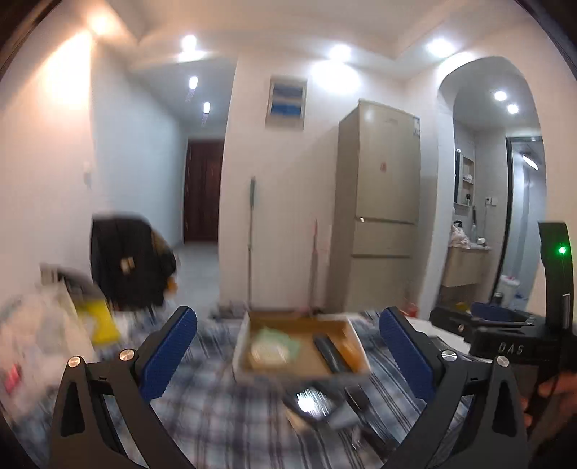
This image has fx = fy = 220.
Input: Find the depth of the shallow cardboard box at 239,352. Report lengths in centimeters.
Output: Close to 36 centimeters.
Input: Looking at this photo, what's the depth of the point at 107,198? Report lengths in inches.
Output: It's roughly 65 inches from the lens.
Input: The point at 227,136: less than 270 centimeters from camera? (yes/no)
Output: Yes.
